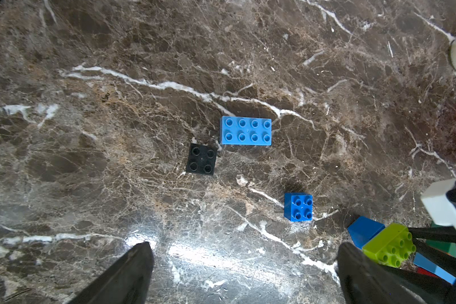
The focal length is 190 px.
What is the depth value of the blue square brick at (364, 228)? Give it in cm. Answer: 27.4cm.
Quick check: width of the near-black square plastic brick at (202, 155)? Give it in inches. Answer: 1.2in.
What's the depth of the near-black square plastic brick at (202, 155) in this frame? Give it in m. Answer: 0.219m.
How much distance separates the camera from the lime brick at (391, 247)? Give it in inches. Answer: 9.1in.
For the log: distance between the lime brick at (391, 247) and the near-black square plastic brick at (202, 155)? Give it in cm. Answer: 25.1cm.
